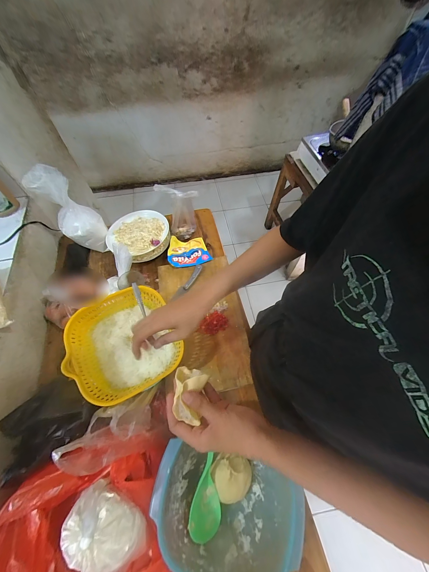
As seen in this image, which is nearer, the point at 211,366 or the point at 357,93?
the point at 211,366

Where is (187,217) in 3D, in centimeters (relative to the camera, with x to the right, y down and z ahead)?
(-9.4, -24.4, 78.4)

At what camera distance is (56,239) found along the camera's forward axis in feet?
2.63

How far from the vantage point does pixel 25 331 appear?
0.57m

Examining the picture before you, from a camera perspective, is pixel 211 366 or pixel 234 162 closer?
pixel 211 366

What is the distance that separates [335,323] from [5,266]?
75.5cm

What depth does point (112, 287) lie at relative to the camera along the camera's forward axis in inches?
25.61

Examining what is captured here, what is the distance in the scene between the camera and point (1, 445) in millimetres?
449

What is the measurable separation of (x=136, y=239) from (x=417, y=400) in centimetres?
73.1

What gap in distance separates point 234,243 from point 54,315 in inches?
51.38

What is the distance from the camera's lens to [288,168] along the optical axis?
4.134ft

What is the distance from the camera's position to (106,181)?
78.62 inches

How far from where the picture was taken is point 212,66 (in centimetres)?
145.5

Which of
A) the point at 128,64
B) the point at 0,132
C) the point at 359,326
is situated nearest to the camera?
the point at 359,326

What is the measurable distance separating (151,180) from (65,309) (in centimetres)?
172.3

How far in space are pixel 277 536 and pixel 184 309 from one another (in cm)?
41.8

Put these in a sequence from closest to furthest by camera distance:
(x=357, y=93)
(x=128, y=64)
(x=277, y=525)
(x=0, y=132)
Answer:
(x=277, y=525) → (x=0, y=132) → (x=128, y=64) → (x=357, y=93)

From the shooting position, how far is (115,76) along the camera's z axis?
1385mm

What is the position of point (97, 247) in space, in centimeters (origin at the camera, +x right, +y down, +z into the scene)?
(-40.0, -13.3, 75.7)

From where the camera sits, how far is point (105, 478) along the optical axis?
1.360 feet

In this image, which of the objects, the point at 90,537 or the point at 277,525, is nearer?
the point at 90,537

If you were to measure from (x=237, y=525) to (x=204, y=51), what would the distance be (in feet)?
7.11

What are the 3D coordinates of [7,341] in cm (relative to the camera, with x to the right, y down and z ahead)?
(-48.6, 13.0, 51.9)
